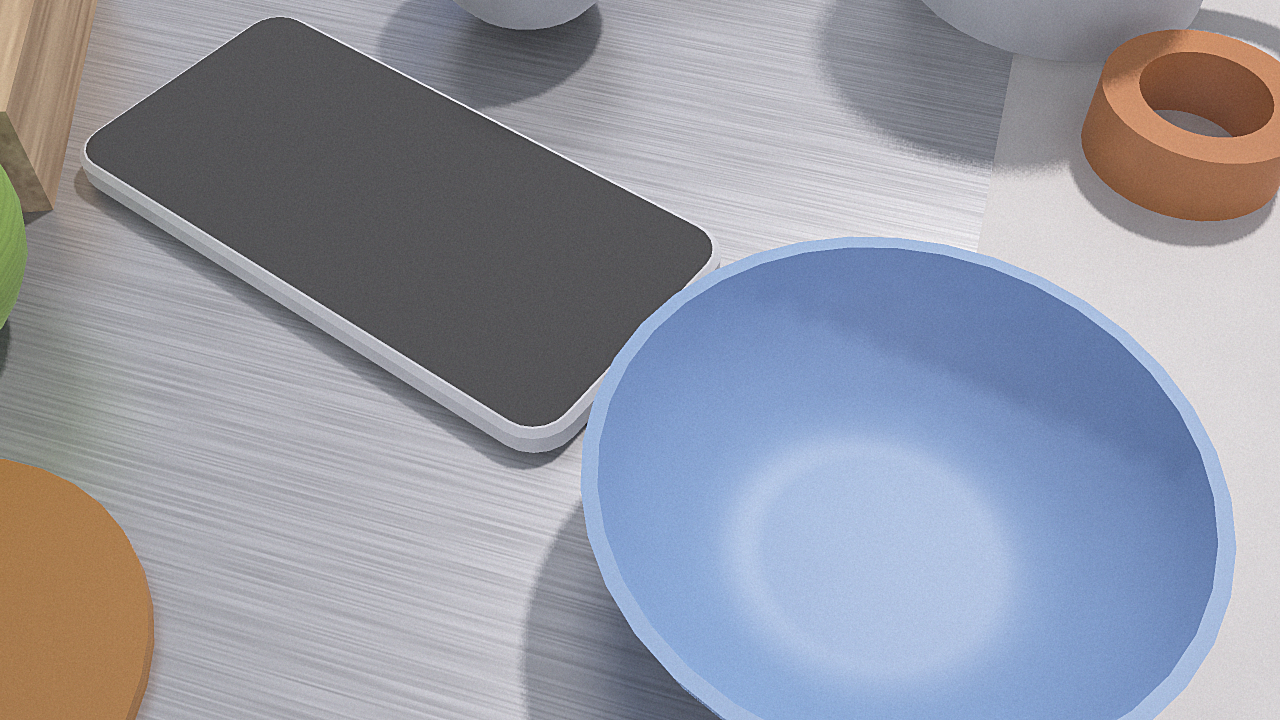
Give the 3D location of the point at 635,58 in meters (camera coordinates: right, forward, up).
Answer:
(-0.001, 0.355, 0.082)

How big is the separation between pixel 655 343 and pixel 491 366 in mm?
43

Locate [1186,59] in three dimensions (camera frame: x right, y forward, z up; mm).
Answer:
(139, 331, 76)

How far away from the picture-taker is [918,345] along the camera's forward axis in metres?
0.273

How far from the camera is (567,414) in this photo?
271mm

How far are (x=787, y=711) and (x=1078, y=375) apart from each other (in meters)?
0.090

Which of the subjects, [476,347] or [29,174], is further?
[29,174]

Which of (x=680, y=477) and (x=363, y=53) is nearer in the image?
(x=680, y=477)

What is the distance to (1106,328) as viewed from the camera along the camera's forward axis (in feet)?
0.828

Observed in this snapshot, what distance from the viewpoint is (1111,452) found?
9.95 inches

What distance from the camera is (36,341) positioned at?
11.51 inches

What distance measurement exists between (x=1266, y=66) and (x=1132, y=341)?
0.120 m

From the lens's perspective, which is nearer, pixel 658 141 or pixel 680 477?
pixel 680 477

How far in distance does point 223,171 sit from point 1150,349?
8.67 inches

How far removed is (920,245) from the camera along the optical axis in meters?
0.266

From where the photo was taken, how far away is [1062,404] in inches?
10.28

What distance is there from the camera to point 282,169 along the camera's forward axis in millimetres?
315

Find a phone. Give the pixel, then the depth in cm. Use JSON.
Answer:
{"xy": [403, 224], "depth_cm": 30.4}
